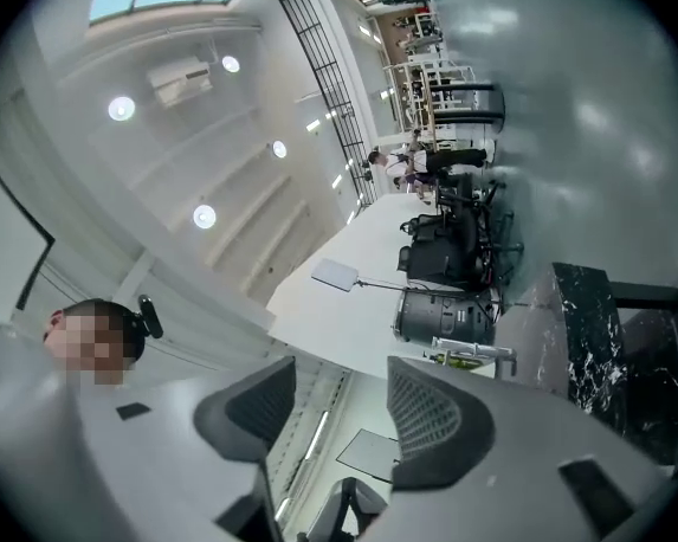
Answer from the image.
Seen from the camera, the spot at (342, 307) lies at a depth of 227 cm.
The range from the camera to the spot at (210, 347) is 158 cm.
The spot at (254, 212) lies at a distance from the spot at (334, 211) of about 391 cm.
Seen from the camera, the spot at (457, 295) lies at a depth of 161 cm.
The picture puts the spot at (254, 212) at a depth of 556 cm.
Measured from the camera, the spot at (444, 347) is 60 cm away.
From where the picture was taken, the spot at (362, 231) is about 364 cm away.
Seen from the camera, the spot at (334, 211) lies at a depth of 833 cm.
